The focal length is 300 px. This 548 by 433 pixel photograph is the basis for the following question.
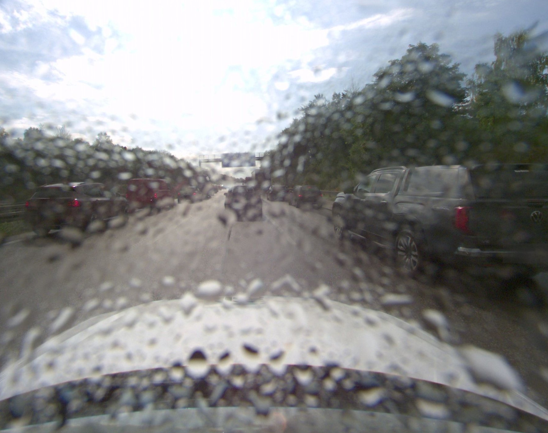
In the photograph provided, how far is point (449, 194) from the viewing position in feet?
14.3

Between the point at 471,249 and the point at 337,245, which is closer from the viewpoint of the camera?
the point at 471,249

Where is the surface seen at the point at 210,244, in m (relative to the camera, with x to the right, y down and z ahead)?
(-1.65, 0.69, 7.56)

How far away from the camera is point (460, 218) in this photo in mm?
4174

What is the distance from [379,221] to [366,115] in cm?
2470

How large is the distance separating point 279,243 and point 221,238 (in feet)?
5.69

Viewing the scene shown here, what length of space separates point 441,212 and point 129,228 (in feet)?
30.8

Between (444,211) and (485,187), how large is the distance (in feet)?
1.76

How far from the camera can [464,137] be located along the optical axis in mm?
22243

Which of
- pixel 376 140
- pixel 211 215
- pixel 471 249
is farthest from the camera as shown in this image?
pixel 376 140

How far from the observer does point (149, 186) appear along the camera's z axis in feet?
52.0

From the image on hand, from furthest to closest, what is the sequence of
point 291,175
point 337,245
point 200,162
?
point 291,175 > point 200,162 > point 337,245

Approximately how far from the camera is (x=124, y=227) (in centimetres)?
1026

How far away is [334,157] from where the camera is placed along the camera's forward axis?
43.1 metres

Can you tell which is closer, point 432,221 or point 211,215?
point 432,221

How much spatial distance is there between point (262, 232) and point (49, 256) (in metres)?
5.66

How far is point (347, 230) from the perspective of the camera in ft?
26.1

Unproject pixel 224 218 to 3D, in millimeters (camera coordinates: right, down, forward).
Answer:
(-2249, 99, 13130)

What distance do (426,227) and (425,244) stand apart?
0.83ft

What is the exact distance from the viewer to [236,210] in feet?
43.9

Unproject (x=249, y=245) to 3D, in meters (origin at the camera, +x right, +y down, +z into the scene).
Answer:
(-0.65, 0.69, 7.60)

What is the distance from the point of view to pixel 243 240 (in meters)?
8.15
